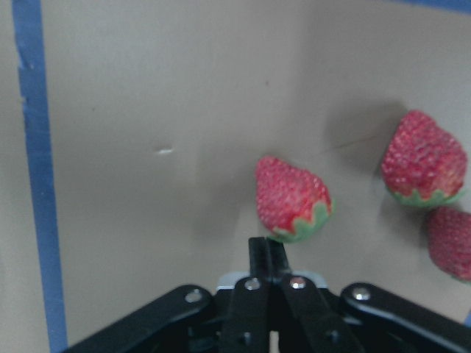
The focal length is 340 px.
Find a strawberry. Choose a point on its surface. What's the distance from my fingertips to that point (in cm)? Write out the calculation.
Where the fingertips would meet: at (266, 258), depth ≈ 15.9 cm
Strawberry: at (295, 206), depth ≈ 13.1 cm
Forward = object depth − fingertip depth = 13.1 − 15.9 = -2.8 cm
Right of the fingertips ≈ 0.9 cm
Down from the fingertips ≈ -2.7 cm
Total distance = √(forward² + right² + down²) = √((-2.8)² + 0.9² + (-2.7)²) = 4.0 cm
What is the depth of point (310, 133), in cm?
14.8
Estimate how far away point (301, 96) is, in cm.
14.1
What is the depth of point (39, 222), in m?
0.15
